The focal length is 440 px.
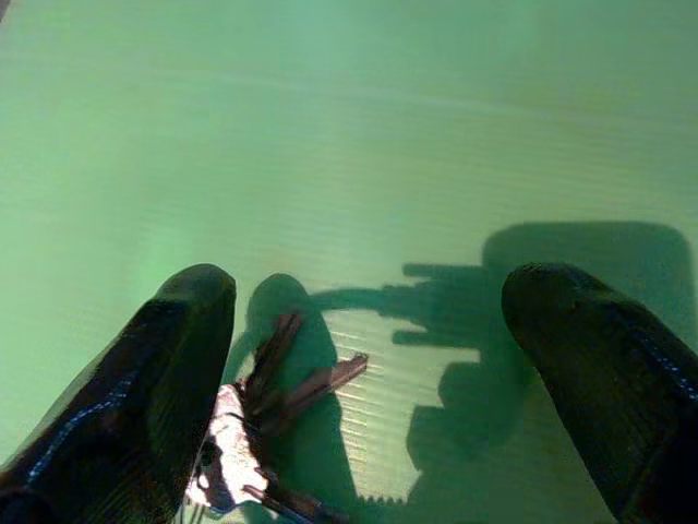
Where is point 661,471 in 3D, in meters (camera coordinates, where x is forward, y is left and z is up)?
(0.064, -0.046, -0.031)

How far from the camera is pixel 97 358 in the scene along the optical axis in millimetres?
66

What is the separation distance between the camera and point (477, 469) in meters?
0.10

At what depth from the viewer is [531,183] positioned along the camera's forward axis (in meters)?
0.12

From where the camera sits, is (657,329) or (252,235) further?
(252,235)

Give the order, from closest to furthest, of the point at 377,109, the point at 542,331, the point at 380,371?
the point at 542,331 < the point at 380,371 < the point at 377,109

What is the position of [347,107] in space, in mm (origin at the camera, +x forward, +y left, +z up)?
(136, 0, 46)

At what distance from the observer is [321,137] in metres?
0.14

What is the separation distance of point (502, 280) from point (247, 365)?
69mm

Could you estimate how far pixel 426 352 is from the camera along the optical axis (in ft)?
0.36

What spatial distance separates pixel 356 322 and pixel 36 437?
0.07m

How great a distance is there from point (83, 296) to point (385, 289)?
0.09 meters

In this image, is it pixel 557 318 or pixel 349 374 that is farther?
pixel 349 374

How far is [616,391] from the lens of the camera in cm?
6.7

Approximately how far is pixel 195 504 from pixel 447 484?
0.06 metres

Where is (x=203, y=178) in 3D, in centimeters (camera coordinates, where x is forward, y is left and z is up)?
(13.8, 4.5, 2.5)

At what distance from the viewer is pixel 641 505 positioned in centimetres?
6.8

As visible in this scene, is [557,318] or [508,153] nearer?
[557,318]

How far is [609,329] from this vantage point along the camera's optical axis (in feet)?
0.23

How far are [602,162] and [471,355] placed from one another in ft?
0.20

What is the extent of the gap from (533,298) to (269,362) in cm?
6.5

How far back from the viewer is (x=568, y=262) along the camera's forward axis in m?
0.11

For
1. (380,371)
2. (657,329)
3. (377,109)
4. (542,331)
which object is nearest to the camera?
(657,329)
